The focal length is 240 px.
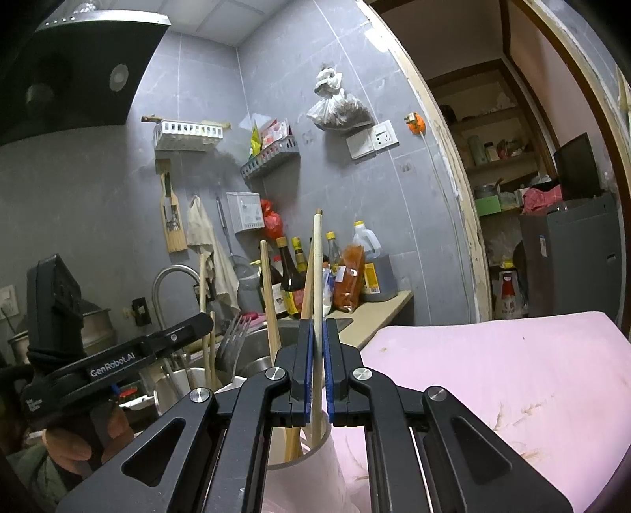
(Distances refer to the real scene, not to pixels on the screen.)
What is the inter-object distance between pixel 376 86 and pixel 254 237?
73.9 cm

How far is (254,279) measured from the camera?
0.88 m

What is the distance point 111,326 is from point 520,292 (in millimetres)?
1982

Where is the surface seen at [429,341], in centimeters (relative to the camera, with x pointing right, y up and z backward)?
(19.6, -13.2, -36.0)

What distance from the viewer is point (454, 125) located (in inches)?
57.52

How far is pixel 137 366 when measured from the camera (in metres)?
0.10

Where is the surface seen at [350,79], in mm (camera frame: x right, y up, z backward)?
(135, 664, -684)

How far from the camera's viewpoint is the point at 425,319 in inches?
28.17

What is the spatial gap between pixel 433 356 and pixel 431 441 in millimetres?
316

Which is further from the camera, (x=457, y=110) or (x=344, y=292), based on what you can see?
(x=457, y=110)

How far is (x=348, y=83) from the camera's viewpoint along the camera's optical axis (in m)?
0.69

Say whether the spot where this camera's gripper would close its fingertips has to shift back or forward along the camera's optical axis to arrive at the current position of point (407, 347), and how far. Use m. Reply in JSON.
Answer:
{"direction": "forward", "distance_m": 0.242}

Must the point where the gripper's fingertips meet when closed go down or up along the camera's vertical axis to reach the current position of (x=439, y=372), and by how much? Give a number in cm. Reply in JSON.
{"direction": "down", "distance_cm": 11.1}

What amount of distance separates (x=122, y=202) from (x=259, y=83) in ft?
2.85

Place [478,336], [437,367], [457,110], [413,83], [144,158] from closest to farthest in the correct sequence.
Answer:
[437,367] < [478,336] < [413,83] < [144,158] < [457,110]

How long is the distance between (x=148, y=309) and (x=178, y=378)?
1.757 ft

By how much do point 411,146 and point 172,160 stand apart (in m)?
0.82

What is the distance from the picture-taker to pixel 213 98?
0.88 meters

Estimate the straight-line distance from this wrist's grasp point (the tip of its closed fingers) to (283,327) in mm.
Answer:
630

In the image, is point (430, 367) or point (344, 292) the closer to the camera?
point (430, 367)

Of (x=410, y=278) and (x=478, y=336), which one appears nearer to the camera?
(x=478, y=336)

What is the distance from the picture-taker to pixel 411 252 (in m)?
0.71

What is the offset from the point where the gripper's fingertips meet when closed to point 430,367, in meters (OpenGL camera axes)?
(0.165, -0.110, -0.162)

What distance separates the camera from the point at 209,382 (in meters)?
0.18

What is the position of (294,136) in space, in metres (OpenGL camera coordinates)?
(-0.076, 0.515, -0.888)

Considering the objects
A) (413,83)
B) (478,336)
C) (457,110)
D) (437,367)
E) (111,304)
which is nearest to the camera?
(437,367)

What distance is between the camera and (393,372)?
316mm
